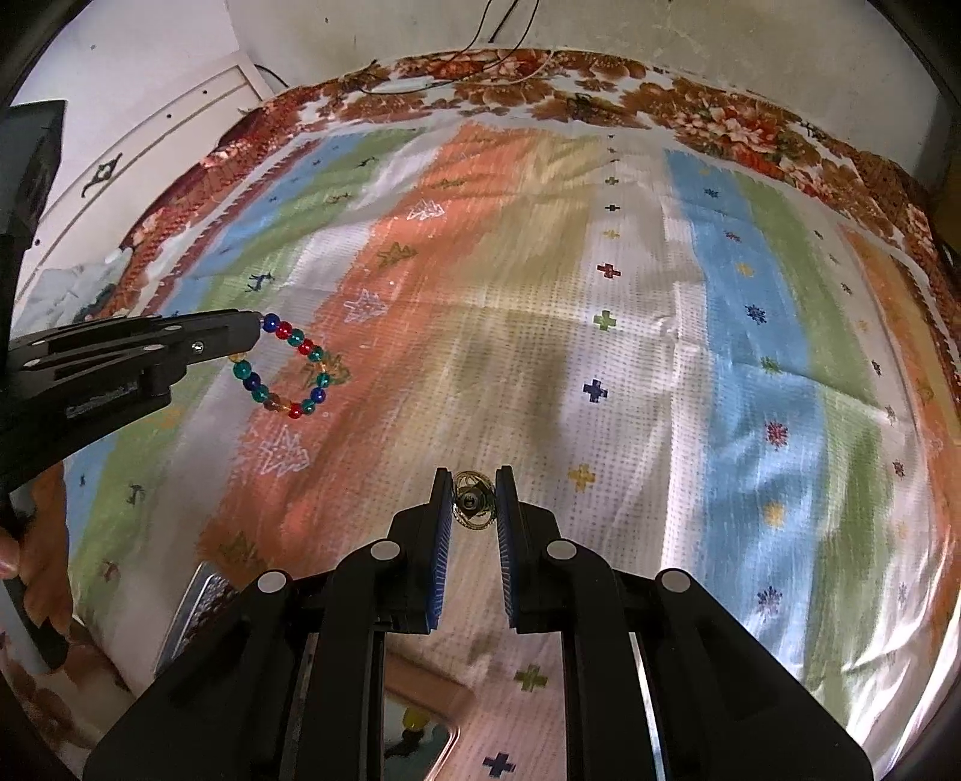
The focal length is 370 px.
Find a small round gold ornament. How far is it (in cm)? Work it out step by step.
Pixel: (474, 503)
Edge pixels: (475, 471), (475, 530)
Span in pixels = 530 - 471 = 59 px
Physical span ≈ 2.1 cm
Distance from the camera = focal length * physical span / span in pixels = 370 * 2.1 / 59 = 13.2 cm
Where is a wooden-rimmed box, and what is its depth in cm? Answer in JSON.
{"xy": [426, 684], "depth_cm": 14.8}
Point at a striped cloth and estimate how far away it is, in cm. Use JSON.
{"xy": [751, 361], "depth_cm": 22.7}
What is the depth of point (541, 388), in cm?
23.5
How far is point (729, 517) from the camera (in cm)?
17.9
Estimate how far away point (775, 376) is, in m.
0.219
